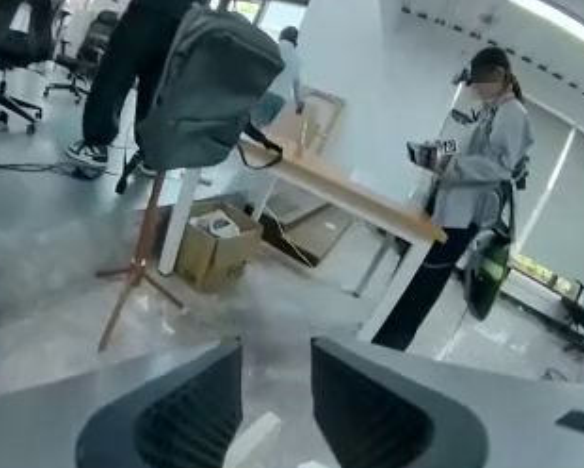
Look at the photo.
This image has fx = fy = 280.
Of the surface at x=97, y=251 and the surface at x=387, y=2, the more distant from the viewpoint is the surface at x=387, y=2.
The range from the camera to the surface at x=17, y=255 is 2.3 feet.
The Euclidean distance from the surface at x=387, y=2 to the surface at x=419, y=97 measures 4.1 feet.
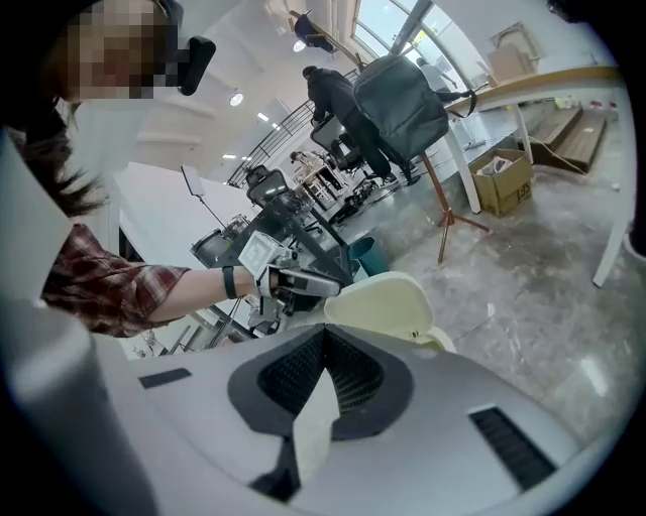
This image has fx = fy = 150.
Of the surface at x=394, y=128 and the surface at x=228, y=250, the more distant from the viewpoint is the surface at x=228, y=250.
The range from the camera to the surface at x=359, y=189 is 6.5 feet.
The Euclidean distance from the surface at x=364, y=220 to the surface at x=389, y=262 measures 1.5 feet.
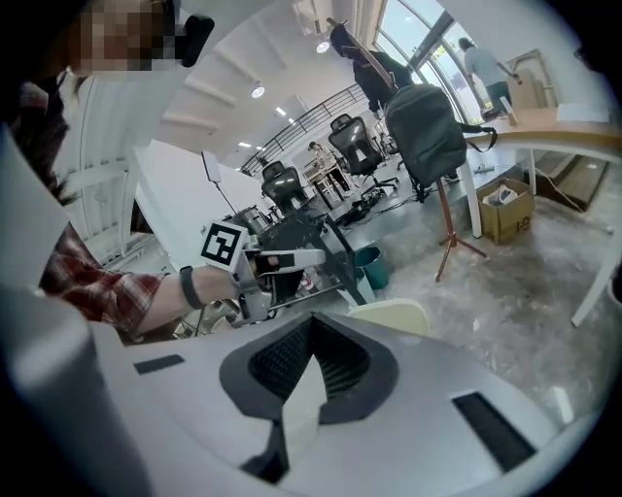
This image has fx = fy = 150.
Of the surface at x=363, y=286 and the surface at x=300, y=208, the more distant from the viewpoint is the surface at x=363, y=286.
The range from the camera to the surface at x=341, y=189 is 11.5 feet.
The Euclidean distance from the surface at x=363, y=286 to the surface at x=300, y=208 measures 2.2 feet.
